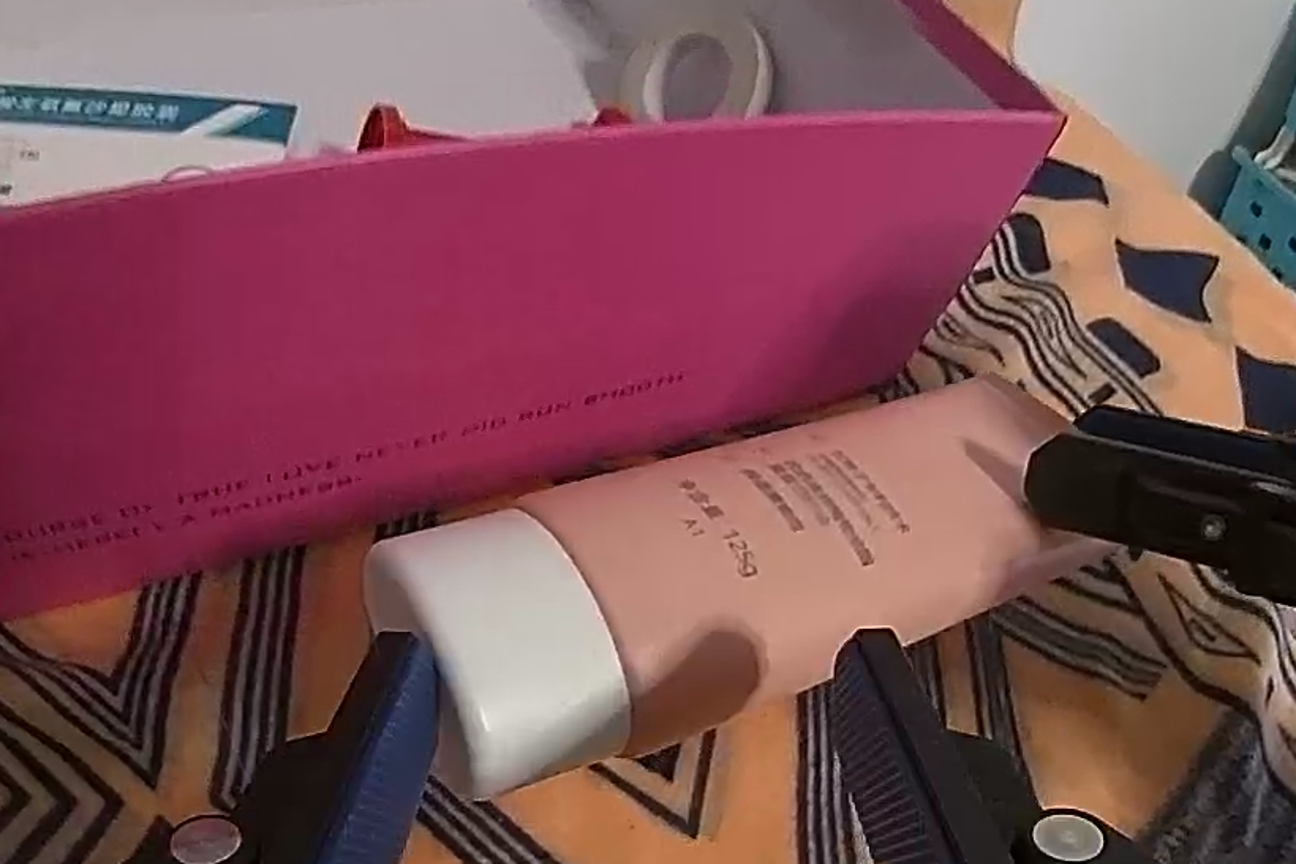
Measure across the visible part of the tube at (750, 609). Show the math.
Physical span ≈ 4.2 cm
Edge pixels: (700, 452), (779, 698)
Apparent span = √((779 - 700)² + (698 - 452)²) = 258 px
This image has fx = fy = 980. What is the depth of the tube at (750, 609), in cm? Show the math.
Distance from the camera = focal length × physical span / apparent span = 980 × 4.2 / 258 = 16.0 cm
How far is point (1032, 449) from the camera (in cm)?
19.3
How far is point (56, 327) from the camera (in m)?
0.13
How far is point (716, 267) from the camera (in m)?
0.20
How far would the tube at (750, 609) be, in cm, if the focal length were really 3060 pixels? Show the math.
Distance from the camera = focal length × physical span / apparent span = 3060 × 4.2 / 258 = 49.8 cm
